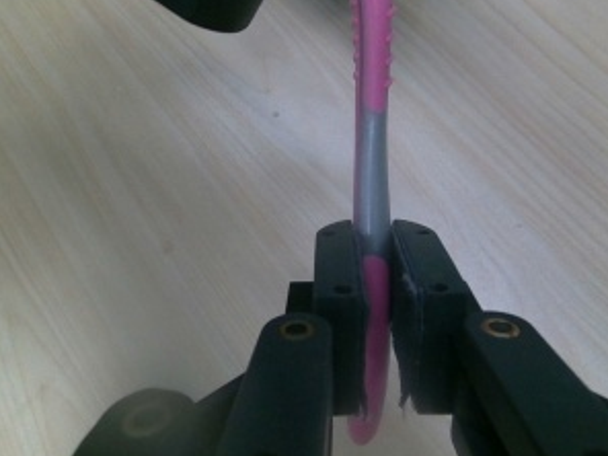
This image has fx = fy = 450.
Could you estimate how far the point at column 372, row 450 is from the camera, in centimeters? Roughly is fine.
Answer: Roughly 18 cm.
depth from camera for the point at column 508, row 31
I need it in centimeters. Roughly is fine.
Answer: The depth is 22 cm.
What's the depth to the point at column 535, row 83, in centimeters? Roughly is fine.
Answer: Its depth is about 21 cm.
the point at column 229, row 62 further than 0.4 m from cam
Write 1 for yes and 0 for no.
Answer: 0
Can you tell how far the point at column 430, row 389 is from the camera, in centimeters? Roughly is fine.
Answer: 7 cm.
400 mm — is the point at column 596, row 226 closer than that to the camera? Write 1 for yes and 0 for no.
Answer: 1
